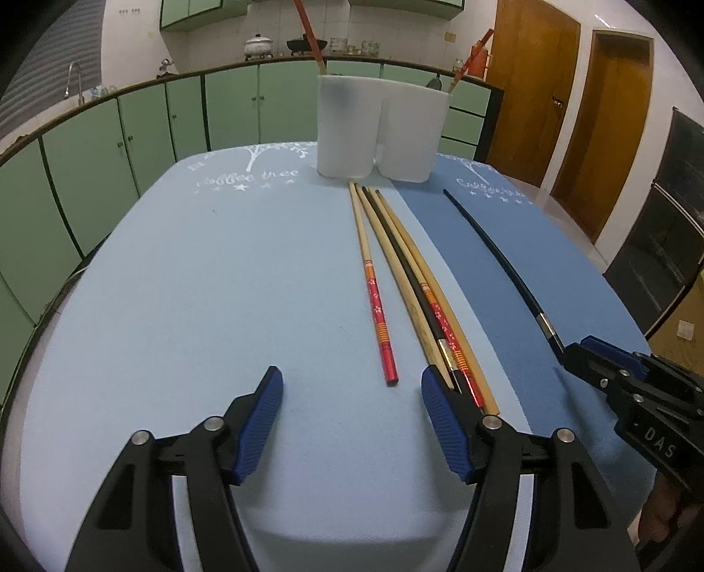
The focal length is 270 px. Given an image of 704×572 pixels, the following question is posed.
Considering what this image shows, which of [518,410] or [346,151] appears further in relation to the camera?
[346,151]

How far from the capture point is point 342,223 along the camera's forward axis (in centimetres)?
22.3

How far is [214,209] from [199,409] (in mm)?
196

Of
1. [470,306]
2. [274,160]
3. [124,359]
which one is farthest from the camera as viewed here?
[274,160]

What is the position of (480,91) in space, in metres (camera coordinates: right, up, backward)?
(0.837, 1.363, -1.223)

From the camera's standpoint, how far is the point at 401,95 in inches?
8.65

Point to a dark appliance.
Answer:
(660, 246)

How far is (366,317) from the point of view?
0.156 metres

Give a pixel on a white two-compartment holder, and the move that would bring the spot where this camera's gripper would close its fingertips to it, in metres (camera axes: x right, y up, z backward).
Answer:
(378, 128), offset (0.029, 0.224, -0.123)

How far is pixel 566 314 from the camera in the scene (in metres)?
0.175

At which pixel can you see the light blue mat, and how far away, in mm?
(198, 286), 161 mm

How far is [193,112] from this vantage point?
134.1 centimetres

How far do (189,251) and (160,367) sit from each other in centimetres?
10.4

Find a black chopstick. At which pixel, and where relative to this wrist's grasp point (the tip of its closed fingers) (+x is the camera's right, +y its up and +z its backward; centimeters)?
[497,255], offset (12.9, 7.4, -8.3)

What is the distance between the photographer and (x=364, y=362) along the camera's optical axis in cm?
13.6

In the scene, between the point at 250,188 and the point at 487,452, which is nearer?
the point at 487,452

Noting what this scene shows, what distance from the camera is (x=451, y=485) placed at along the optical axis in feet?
0.308

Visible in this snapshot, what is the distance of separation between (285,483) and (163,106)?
6.339 ft

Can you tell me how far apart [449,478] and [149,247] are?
0.272m

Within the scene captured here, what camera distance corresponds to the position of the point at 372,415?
117 millimetres

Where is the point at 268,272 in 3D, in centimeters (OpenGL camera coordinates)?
(-5.6, 1.8, -17.5)
